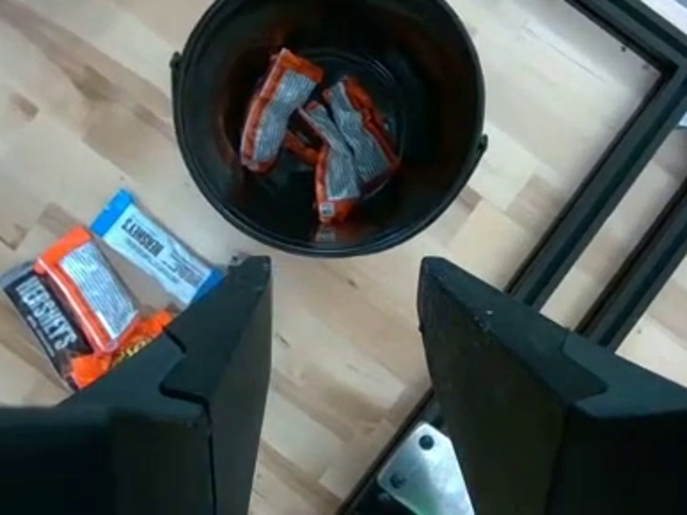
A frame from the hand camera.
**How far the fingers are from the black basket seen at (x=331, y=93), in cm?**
28

